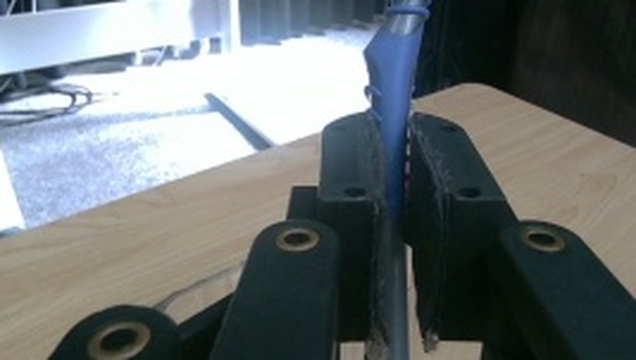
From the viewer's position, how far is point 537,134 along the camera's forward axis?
0.459 meters

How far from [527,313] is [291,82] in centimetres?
198.9

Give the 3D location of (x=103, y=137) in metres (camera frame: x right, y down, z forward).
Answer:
(-0.659, -0.135, 1.615)

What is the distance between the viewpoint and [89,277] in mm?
297

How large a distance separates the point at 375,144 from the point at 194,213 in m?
0.270

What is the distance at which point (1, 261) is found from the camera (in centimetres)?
30.6

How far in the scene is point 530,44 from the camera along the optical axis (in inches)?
56.27

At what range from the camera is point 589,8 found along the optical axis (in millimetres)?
1242

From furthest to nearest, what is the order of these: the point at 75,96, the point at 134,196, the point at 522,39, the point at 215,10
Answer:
the point at 75,96, the point at 215,10, the point at 522,39, the point at 134,196

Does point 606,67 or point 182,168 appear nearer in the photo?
point 606,67

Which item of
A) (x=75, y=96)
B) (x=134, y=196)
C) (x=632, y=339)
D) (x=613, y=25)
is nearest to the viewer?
(x=632, y=339)

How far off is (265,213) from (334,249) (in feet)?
0.931

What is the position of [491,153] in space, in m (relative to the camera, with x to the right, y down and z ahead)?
(0.146, -0.022, 0.429)

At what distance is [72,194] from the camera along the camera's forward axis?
4.484ft

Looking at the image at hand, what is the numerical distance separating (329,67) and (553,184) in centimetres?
182.0

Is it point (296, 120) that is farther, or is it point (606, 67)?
point (296, 120)

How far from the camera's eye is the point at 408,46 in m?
0.108

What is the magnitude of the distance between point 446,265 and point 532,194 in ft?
1.091

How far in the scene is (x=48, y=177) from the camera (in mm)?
1429

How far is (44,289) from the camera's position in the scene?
0.947ft

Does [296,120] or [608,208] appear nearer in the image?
[608,208]

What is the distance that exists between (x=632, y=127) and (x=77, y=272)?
52.62 inches

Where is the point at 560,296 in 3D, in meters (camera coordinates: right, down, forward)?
(0.029, 0.014, 0.061)
